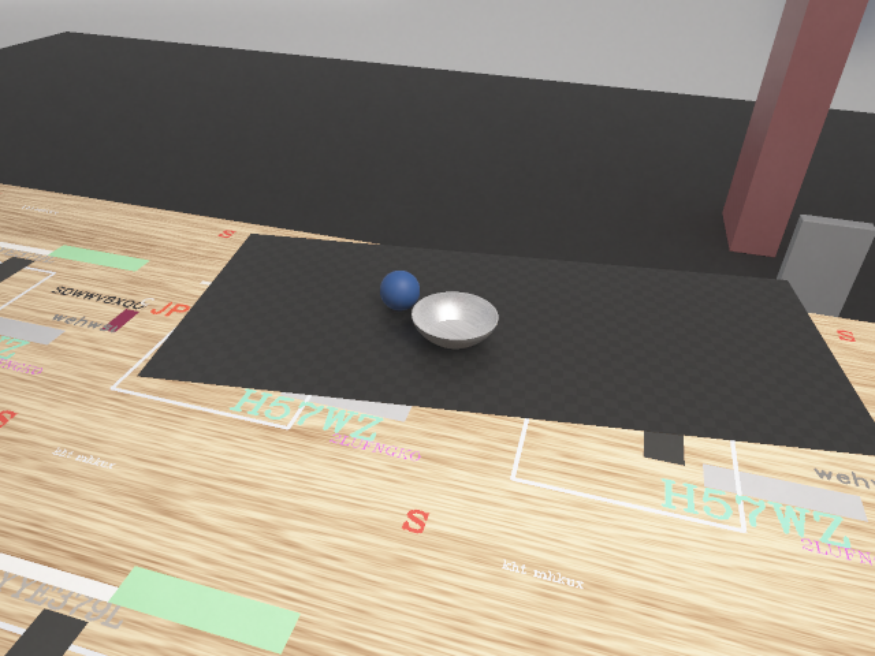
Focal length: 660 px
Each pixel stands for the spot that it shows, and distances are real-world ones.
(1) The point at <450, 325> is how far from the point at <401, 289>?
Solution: 2.3 in
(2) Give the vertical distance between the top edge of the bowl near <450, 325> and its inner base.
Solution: 0.8 in
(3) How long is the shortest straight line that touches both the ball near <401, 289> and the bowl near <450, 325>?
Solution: 0.4 in
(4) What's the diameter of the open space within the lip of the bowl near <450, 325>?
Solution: 3.1 in
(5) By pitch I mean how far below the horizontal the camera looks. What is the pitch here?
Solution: 35 deg
